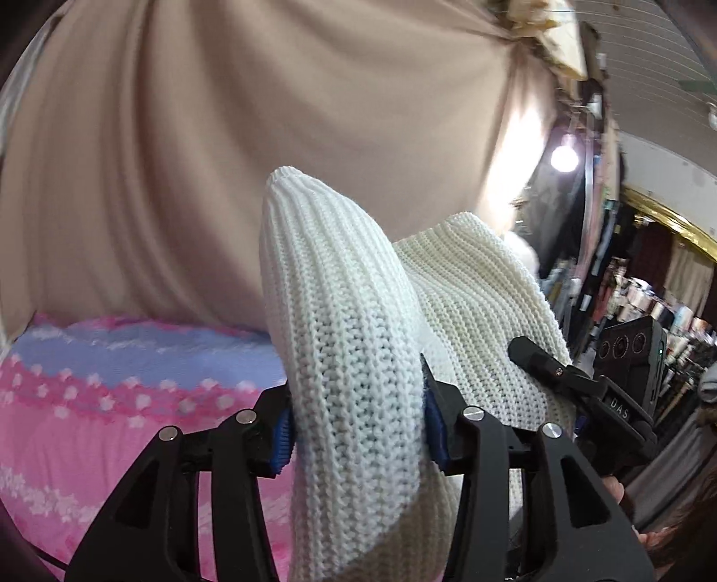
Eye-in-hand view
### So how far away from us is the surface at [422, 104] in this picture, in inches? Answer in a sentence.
The distance between the lens and the surface at [422, 104] is 20.2 inches.

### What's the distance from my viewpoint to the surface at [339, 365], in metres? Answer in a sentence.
The depth of the surface at [339, 365] is 0.086 metres.

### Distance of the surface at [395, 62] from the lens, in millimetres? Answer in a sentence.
The surface at [395, 62] appears at a camera distance of 437 millimetres.

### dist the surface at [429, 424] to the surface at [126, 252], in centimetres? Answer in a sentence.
The direct distance between the surface at [429, 424] and the surface at [126, 252] works out to 73.9 centimetres.

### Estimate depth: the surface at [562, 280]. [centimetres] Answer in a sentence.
Looking through the camera, the surface at [562, 280] is about 86.6 centimetres away.

